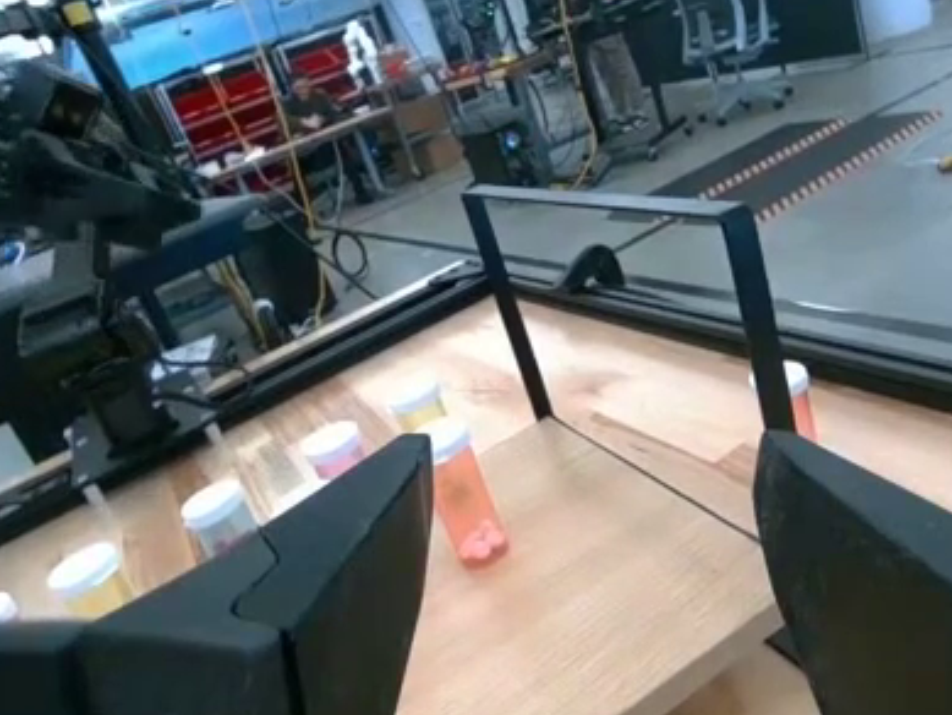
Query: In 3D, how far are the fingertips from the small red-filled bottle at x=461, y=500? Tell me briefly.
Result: Around 248 mm, I'd say.
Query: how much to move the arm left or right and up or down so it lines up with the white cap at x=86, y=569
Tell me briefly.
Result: Go 201 mm to the left and 165 mm down.
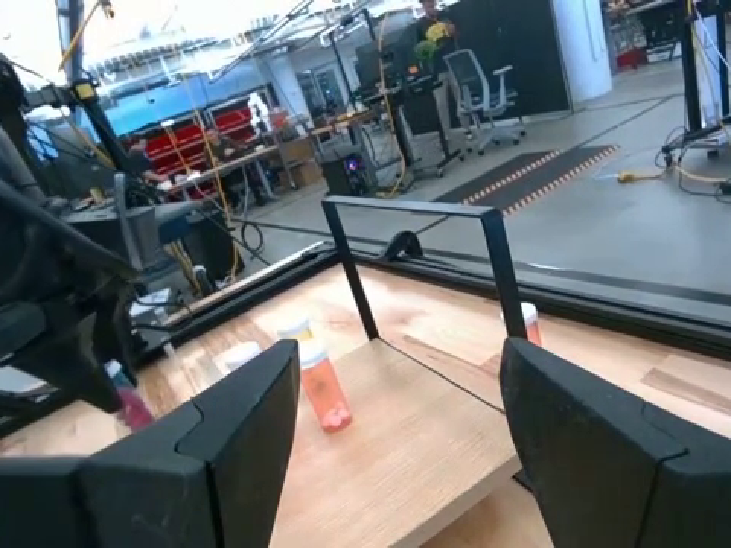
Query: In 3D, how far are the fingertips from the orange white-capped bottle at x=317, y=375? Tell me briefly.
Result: Around 249 mm, I'd say.
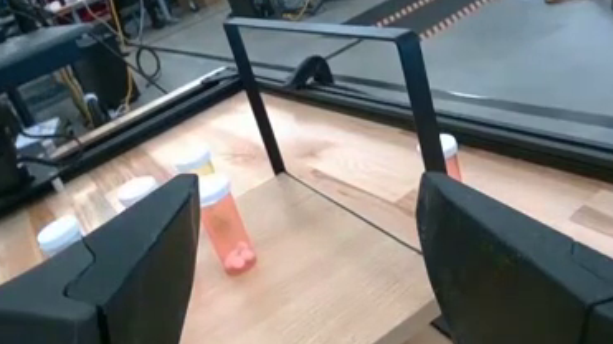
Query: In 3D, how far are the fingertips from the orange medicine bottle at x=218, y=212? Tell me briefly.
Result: Around 248 mm, I'd say.
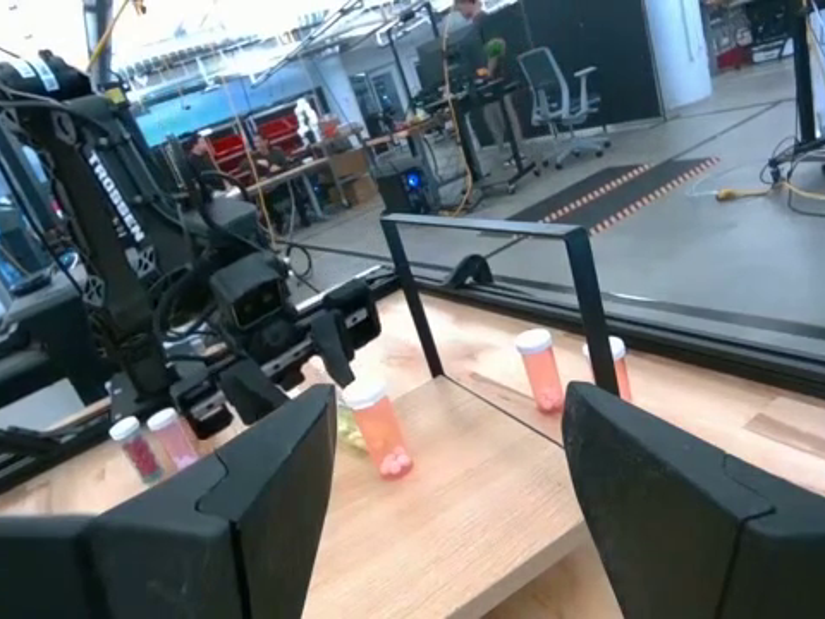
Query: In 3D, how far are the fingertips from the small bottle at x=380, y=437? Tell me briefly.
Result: Around 262 mm, I'd say.
